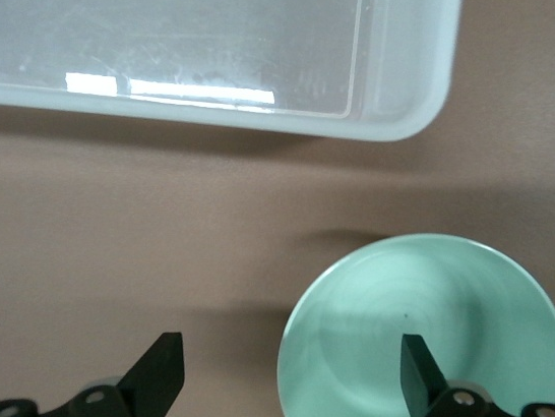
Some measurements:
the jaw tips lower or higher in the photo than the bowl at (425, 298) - Lower.
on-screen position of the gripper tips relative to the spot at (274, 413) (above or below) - Above.
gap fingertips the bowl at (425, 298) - 75mm.
